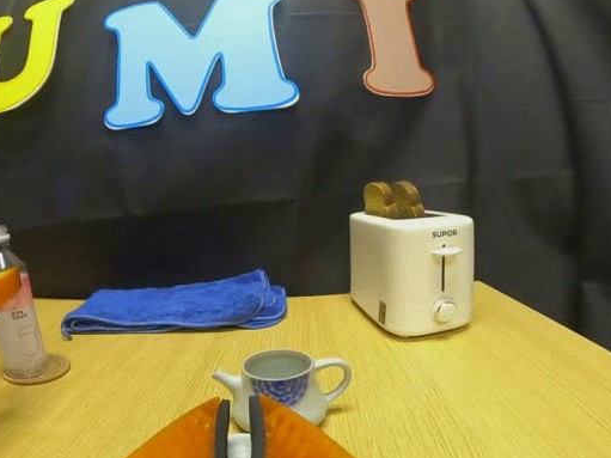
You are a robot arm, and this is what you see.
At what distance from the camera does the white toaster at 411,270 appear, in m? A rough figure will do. 0.45
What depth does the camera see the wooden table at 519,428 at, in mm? 242
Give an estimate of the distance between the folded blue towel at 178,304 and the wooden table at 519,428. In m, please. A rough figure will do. 0.50
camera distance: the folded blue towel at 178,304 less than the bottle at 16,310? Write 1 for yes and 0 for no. 0
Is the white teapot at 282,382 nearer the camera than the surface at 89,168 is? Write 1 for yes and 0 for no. 1
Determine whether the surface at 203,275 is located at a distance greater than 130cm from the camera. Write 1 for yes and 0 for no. 0
